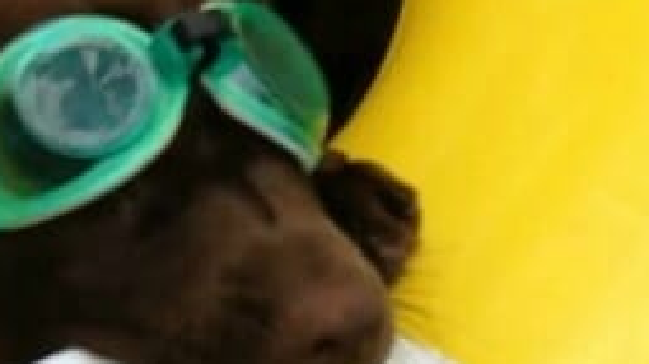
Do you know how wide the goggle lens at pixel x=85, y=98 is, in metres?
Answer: ~0.045 metres
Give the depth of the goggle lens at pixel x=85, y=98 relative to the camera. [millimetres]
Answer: ~1242 millimetres
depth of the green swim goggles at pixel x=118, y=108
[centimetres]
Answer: ~124.2 centimetres
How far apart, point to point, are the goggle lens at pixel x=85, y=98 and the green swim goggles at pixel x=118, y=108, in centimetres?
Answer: ~1.1 centimetres
